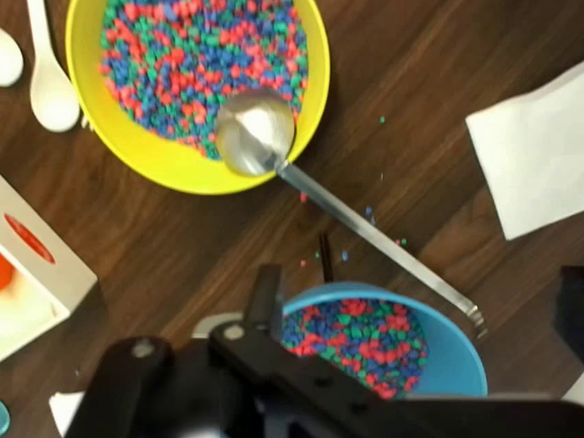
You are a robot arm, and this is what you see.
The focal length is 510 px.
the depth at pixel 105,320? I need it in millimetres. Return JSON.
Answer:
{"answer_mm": 509}
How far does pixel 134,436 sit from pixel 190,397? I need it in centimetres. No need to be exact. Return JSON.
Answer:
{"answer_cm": 3}
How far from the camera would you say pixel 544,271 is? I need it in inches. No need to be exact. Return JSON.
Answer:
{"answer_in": 19}
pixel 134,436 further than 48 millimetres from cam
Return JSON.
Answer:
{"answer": true}
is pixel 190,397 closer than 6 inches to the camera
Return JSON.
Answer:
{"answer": true}
